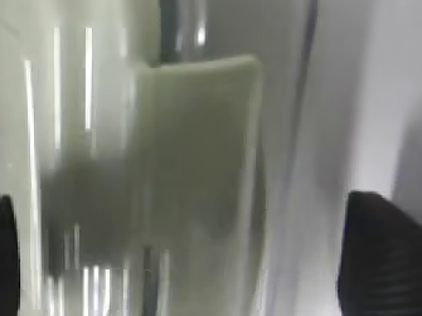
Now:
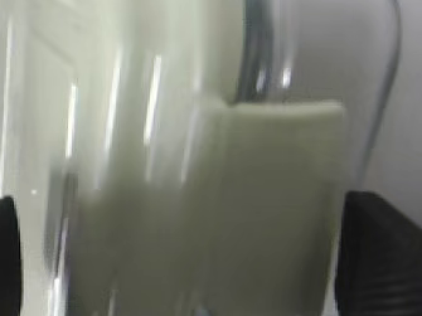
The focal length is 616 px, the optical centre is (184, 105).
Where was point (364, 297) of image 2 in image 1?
on the gripper
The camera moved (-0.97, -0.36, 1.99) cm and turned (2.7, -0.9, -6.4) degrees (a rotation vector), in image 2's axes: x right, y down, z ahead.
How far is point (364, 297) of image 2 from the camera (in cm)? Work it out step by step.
Same point in image 1: it moves with the camera, so can't triangulate
Depth by eye ~ 10.7 cm
